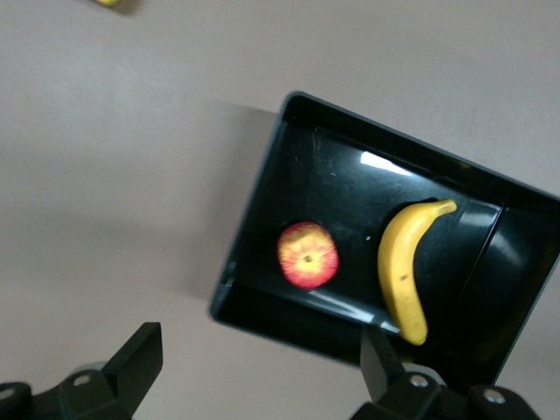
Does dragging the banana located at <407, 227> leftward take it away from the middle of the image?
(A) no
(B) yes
A
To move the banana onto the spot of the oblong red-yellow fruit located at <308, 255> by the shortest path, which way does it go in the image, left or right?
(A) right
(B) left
B
